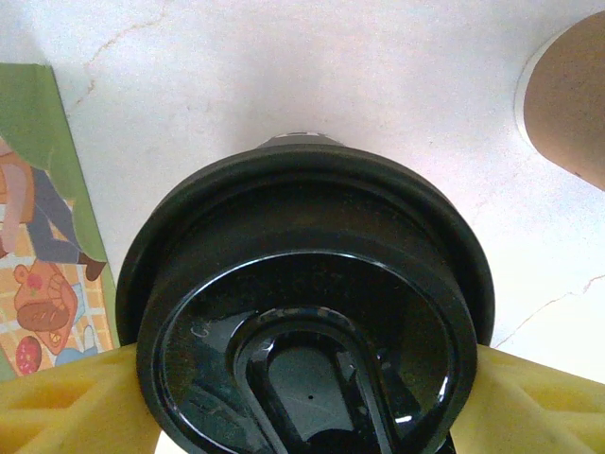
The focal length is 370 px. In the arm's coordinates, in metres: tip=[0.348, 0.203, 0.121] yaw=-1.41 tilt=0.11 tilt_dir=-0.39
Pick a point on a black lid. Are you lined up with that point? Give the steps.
Black lid: pixel (303, 303)
Spot straight below the gripper: (305, 359)
Offset right in the picture ~ -0.002 m
Offset up in the picture ~ 0.026 m
Picture right, in the arm's axes = (cos(yaw), sin(yaw)) = (cos(-1.41), sin(-1.41)) = (0.160, -0.987)
Picture up, in the arm's axes = (-sin(yaw), cos(yaw)) = (0.987, 0.160)
Move = offset right * picture right + offset up * picture up = -0.002 * (0.160, -0.987) + 0.026 * (0.987, 0.160) = (0.025, 0.006) m
Target = tip + move = (0.348, 0.203) + (0.025, 0.006) = (0.373, 0.209) m
Distance to move = sqrt(0.025**2 + 0.006**2) = 0.026 m
Lined up (within 0.02 m)? 0.026 >= 0.02, so no
